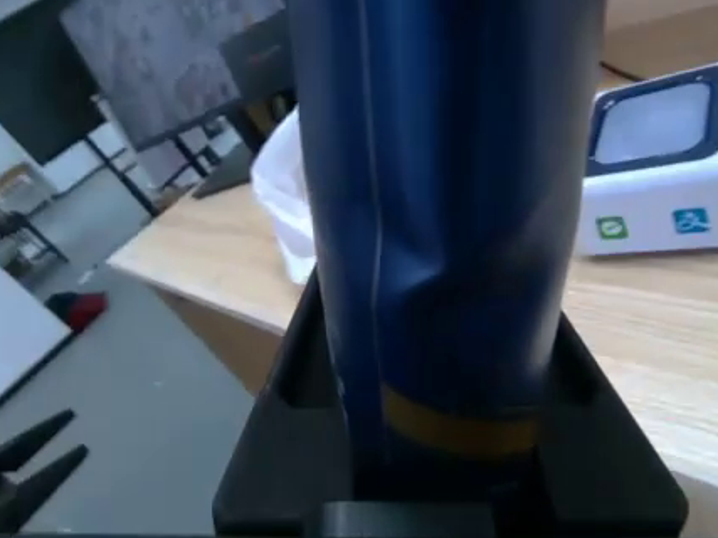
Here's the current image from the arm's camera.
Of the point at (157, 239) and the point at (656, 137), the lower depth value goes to the point at (656, 137).
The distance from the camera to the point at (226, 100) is 0.99 m.
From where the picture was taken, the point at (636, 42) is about 0.58 m away.
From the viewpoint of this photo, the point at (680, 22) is 0.57 m away.
